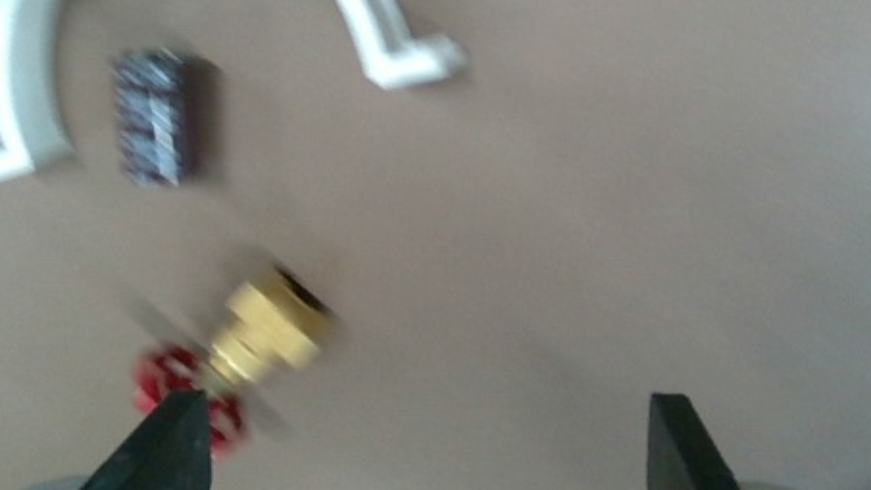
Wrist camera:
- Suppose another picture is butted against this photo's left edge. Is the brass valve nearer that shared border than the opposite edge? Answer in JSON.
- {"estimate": "yes"}
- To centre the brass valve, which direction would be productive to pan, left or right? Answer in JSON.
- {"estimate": "left"}
